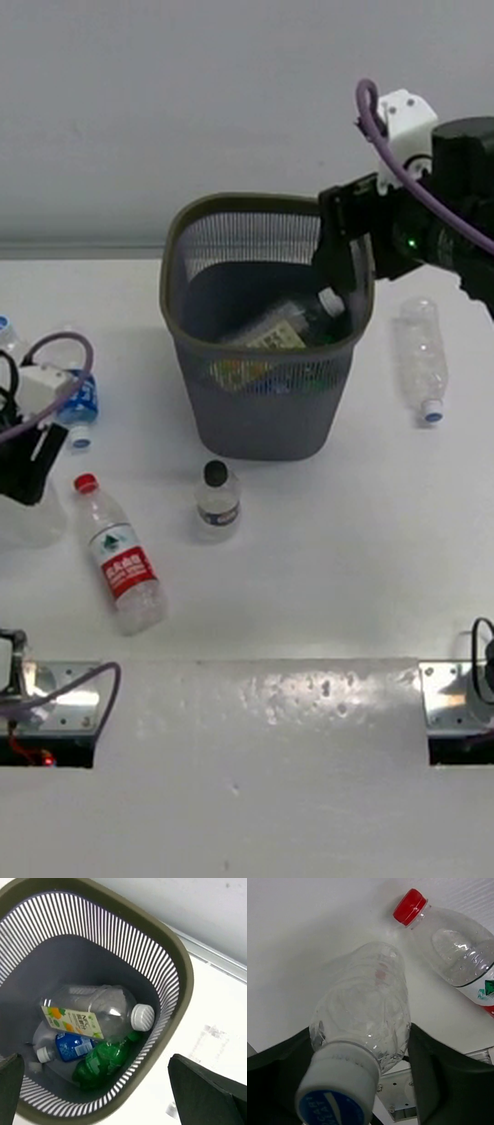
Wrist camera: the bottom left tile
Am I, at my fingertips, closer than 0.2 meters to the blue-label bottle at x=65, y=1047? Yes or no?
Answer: no
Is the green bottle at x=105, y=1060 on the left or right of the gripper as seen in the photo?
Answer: right
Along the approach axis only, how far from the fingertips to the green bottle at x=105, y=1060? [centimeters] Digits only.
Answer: 15
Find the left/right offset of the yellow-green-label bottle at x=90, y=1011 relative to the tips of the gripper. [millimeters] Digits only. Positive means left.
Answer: +12
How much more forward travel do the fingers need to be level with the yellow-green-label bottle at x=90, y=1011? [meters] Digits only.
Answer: 0.19
